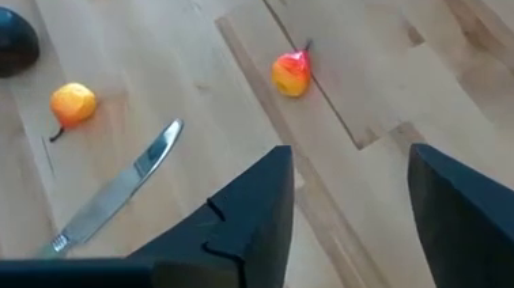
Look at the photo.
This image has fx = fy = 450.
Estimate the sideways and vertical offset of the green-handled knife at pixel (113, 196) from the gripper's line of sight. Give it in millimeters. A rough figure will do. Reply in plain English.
163 millimeters to the left and 130 millimeters down to line up with the green-handled knife at pixel (113, 196).

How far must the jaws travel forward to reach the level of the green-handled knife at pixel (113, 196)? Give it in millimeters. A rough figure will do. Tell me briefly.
Approx. 184 millimeters.

